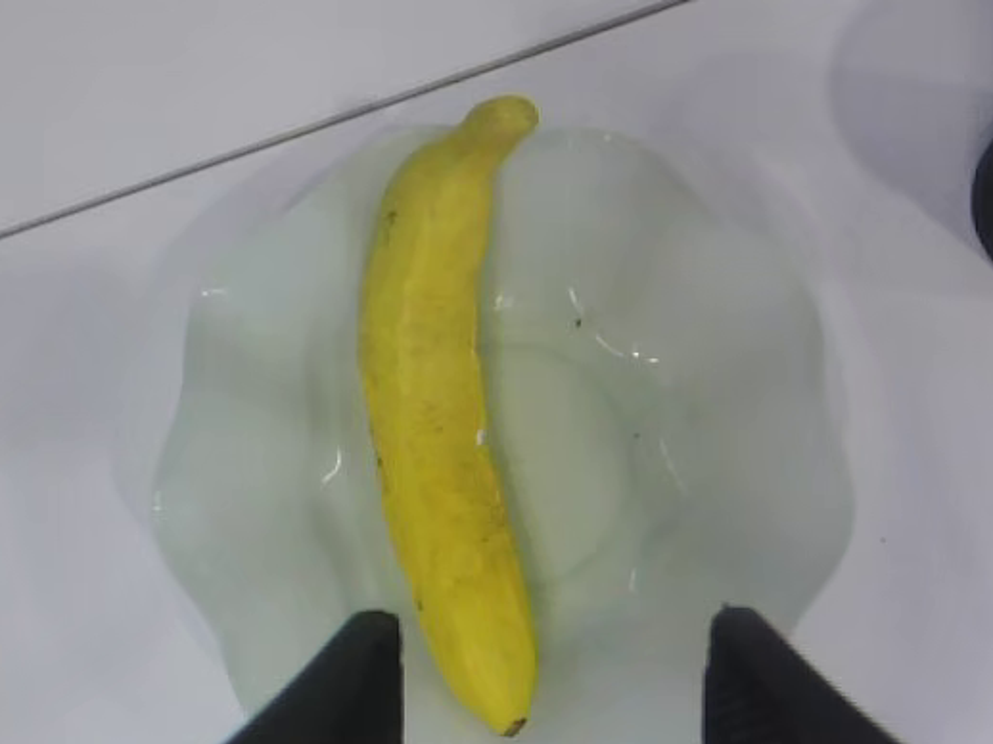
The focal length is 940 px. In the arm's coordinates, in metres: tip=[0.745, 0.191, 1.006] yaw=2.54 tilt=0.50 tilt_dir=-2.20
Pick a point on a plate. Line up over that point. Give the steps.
Plate: at (729, 480)
Spot straight below the gripper: (536, 597)
Error right in the picture ~ 0.070 m
Error up in the picture ~ 0.042 m
Picture right, in the arm's axes = (cos(yaw), sin(yaw)) = (cos(2.54), sin(2.54)) = (-0.824, 0.566)
Picture up, in the arm's axes = (-sin(yaw), cos(yaw)) = (-0.566, -0.824)
Move = error right * picture right + error up * picture up = 0.070 * (-0.824, 0.566) + 0.042 * (-0.566, -0.824) = (-0.081, 0.005) m
Goal = tip + move = (0.745, 0.191) + (-0.081, 0.005) = (0.664, 0.196) m
Length of the move = sqrt((-0.081)**2 + 0.005**2) = 0.081 m
Lined up already (within 0.02 m)? 0.081 >= 0.02, so no
